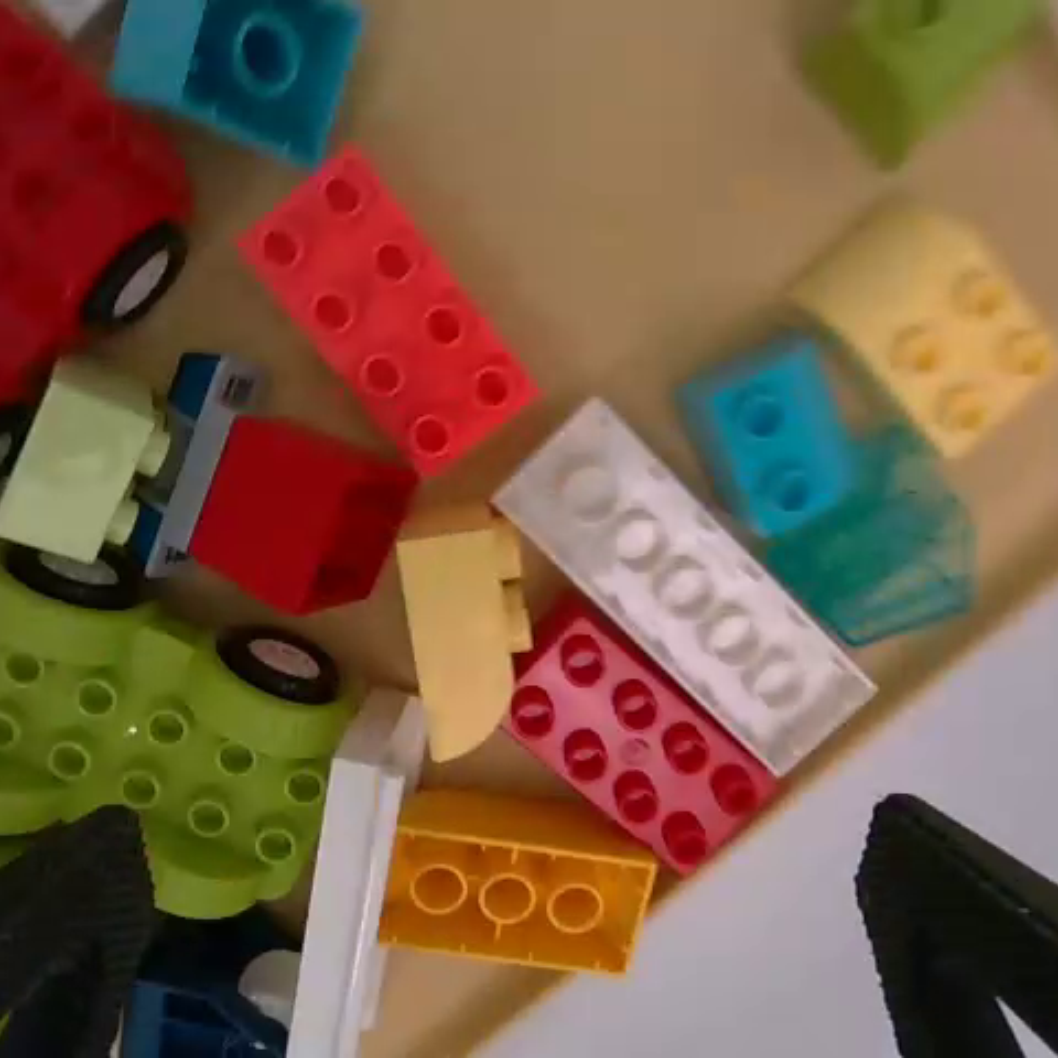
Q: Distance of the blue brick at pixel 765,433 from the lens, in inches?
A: 6.9 inches or so.
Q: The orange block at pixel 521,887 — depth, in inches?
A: 8.0 inches.
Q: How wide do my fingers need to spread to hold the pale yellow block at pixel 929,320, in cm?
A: Looks like 3.6 centimeters.
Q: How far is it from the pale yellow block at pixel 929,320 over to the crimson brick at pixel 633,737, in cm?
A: approx 11.1 centimeters
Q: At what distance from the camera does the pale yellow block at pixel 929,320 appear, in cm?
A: The pale yellow block at pixel 929,320 sits about 18.2 centimeters away.
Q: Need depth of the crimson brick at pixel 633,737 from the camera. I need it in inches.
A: Maybe 7.8 inches.
